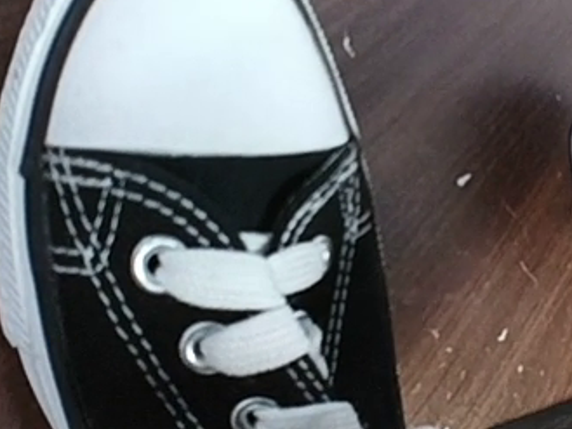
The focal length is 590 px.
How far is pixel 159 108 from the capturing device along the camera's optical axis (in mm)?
97

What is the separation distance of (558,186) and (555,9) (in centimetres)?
10.2

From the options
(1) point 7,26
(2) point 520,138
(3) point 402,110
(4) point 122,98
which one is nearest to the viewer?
(4) point 122,98

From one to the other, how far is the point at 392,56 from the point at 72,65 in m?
0.126

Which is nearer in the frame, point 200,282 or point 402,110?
point 200,282

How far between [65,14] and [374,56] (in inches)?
4.60

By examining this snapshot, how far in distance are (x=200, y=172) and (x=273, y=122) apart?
2.1cm

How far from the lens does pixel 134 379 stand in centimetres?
9.6

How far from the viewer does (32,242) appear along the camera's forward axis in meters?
0.093

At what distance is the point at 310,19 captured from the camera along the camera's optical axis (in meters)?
0.127

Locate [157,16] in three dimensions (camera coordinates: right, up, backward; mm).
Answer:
(-23, 35, -98)

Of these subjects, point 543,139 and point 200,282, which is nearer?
point 200,282

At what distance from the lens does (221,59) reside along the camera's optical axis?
106 mm

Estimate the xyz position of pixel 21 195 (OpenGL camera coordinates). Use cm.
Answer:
(-4.5, 0.3, -9.3)

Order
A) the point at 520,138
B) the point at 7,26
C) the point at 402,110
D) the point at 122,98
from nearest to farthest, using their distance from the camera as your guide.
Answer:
1. the point at 122,98
2. the point at 7,26
3. the point at 402,110
4. the point at 520,138

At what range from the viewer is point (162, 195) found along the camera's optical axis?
0.094 m

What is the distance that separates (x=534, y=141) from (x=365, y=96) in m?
0.107

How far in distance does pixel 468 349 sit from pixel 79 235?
156 millimetres

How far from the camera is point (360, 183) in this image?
13.3cm

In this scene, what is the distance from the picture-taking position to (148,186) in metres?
0.093

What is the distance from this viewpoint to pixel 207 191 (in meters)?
0.100

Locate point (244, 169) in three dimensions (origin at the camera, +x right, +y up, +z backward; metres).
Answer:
(-0.008, 0.008, -0.108)

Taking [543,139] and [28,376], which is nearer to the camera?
[28,376]
